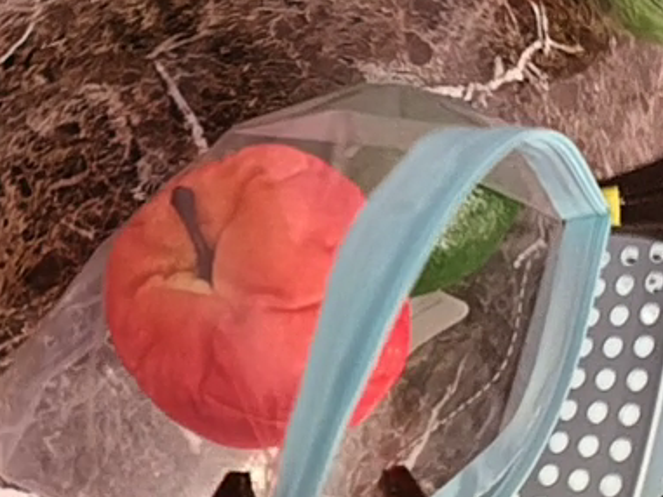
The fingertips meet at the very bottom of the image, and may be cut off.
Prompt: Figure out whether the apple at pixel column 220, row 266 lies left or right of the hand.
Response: left

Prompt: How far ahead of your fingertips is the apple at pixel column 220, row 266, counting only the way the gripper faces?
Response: 35mm

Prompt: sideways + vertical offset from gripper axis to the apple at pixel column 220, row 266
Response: 19mm left, then 24mm up

